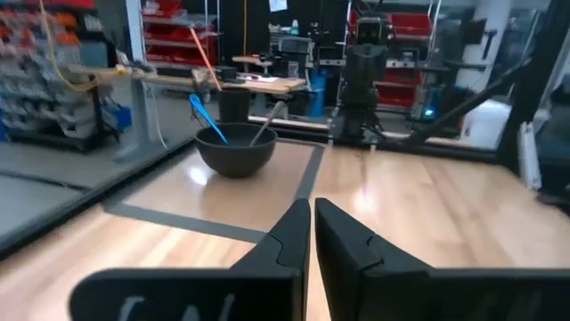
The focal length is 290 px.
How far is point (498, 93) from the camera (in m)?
0.696
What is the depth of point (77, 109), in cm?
253.8
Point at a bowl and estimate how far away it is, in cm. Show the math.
Position in the image: (236, 160)
Edges: (199, 150), (273, 150)
Size in the image = 273 - 199 = 74 px
Physical size ≈ 13.0 cm
Depth = focal length × physical size / size in the image = 290 × 13.0 / 74 = 50.9 cm
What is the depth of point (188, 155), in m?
0.623
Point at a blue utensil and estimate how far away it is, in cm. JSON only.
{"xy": [210, 121], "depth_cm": 57.2}
